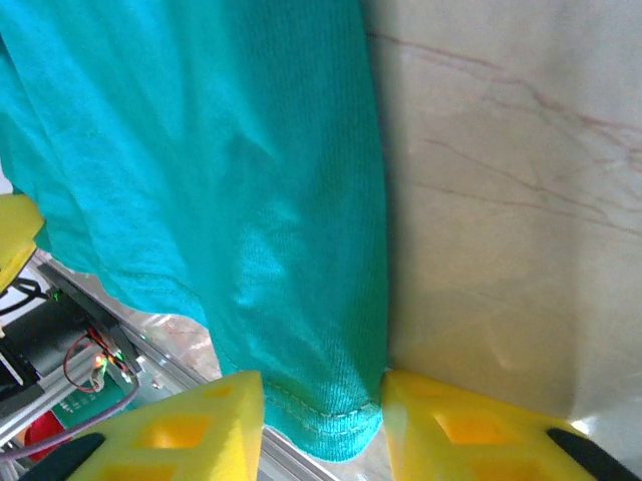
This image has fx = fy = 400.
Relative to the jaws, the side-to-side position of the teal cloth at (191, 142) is 2.8 centimeters to the left.
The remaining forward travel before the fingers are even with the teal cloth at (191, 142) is 1.5 centimeters.
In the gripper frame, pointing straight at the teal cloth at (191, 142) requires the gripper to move up.
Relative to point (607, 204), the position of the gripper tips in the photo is lower.
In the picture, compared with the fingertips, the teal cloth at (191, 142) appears higher.
